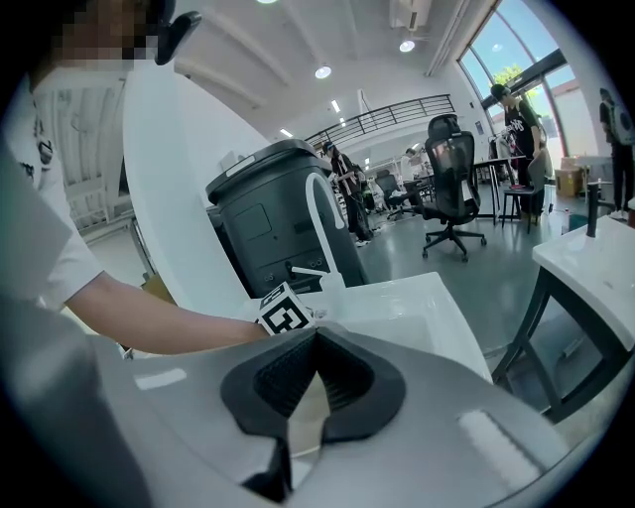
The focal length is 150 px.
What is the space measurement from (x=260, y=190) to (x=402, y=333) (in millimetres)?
632

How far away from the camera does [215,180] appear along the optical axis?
18.43 inches

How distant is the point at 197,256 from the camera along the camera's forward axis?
0.482m

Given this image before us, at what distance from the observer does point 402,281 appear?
372mm

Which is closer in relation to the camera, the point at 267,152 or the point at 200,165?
the point at 267,152

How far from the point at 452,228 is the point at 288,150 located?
165.4cm

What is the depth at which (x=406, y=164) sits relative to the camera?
296.5cm

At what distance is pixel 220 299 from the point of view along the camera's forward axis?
1.735ft

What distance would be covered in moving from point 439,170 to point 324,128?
5688 millimetres

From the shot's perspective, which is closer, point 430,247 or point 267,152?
point 267,152

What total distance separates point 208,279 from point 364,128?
6.167 meters

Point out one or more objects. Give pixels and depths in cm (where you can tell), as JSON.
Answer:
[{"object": "pan", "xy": [303, 416]}, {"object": "dark bin", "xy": [273, 223], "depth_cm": 56.9}]

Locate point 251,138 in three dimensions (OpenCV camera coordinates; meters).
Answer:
(-1.213, -2.153, 2.219)

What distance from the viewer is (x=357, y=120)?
13.893 feet

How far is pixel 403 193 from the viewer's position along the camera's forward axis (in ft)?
9.392

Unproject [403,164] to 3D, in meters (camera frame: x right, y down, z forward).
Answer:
(2.067, -2.193, 2.997)

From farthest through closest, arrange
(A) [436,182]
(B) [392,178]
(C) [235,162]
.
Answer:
(B) [392,178] → (C) [235,162] → (A) [436,182]

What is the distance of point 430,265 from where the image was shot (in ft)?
3.933
